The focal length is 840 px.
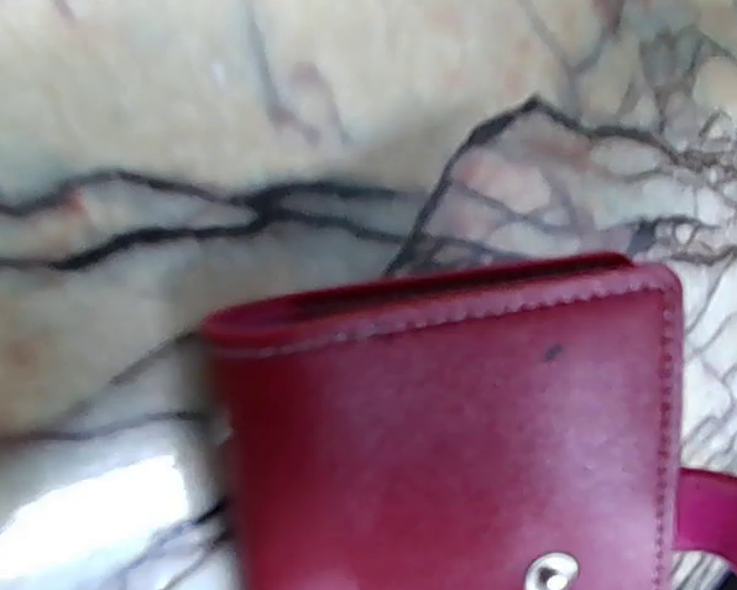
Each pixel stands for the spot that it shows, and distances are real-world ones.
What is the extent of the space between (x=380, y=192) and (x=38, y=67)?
0.070 metres

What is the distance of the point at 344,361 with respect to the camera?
0.119 meters

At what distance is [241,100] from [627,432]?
0.083 metres

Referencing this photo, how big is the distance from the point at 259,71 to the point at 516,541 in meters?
0.088

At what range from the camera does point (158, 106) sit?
0.118 m

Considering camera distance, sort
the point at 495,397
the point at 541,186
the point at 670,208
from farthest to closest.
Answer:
1. the point at 670,208
2. the point at 541,186
3. the point at 495,397

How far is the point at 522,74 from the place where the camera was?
0.606 ft

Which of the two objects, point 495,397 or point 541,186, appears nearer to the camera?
point 495,397

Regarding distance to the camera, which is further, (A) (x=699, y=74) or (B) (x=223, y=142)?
(A) (x=699, y=74)

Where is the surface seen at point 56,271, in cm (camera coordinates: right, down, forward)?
(-4.3, -0.3, 10.9)

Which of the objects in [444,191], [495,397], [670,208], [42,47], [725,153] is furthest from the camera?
[725,153]

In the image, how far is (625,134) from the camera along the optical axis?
22.5 centimetres

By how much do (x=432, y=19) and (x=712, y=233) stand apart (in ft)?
0.564

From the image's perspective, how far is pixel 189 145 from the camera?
12.3 cm

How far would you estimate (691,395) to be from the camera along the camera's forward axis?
0.282m

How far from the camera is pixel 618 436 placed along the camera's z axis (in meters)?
0.131

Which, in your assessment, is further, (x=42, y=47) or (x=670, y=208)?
(x=670, y=208)

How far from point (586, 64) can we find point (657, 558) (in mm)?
127

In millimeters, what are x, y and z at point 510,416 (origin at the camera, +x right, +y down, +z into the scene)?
(22, 19, 126)

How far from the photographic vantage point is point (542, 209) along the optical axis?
195 millimetres

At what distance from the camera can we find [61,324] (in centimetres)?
11.0

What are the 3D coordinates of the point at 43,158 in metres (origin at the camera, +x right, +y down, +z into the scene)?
(-0.044, -0.019, 0.106)

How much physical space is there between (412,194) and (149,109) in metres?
0.060
